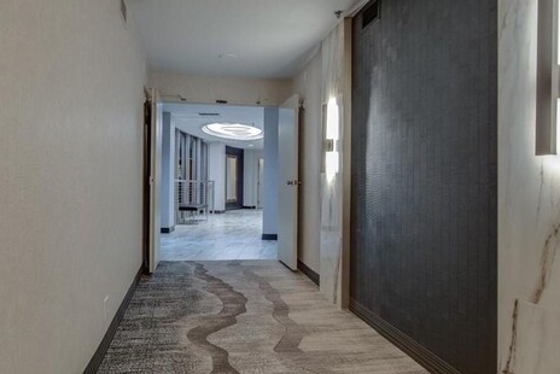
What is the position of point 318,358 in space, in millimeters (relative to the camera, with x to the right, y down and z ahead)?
(238, 1086, 2735)

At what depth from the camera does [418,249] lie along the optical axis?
2.76 metres

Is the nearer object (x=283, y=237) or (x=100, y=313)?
(x=100, y=313)

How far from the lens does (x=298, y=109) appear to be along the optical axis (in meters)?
5.50

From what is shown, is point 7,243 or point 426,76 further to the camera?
point 426,76

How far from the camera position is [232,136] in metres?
13.9

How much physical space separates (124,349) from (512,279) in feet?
7.53

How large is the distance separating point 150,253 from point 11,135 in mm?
3932

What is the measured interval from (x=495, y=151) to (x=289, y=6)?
237cm

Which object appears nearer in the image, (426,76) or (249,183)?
(426,76)

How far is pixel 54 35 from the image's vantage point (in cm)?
169

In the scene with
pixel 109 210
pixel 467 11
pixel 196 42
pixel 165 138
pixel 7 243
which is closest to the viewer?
pixel 7 243

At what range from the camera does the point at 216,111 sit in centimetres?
911

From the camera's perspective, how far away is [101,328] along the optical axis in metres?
2.65

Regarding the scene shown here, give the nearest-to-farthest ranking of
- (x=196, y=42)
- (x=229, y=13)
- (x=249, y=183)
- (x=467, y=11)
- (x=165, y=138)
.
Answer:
(x=467, y=11), (x=229, y=13), (x=196, y=42), (x=165, y=138), (x=249, y=183)

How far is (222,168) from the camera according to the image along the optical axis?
16.4 meters

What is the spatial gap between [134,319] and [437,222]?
240cm

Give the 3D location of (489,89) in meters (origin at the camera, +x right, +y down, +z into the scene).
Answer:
(1.00, -0.46, 2.11)

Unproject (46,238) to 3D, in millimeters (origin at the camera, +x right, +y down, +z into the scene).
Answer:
(-881, 193, 1599)

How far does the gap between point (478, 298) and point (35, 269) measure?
1987 millimetres

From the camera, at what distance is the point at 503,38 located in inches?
75.1

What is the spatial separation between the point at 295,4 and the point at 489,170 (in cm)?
233

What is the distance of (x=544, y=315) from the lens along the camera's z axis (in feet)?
5.44
